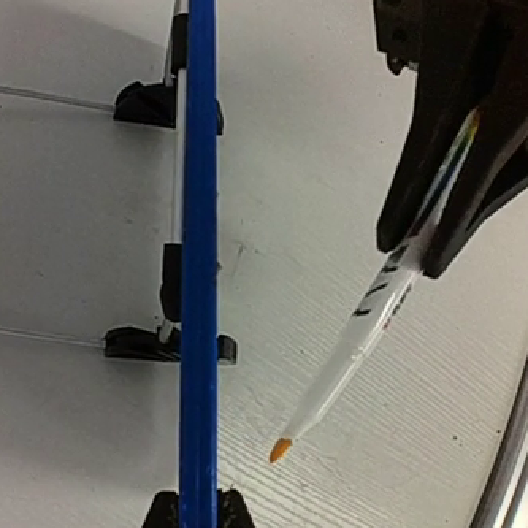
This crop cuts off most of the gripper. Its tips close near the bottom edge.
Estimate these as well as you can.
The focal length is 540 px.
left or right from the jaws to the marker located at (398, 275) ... Right
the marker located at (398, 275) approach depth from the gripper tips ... 6.1 centimeters
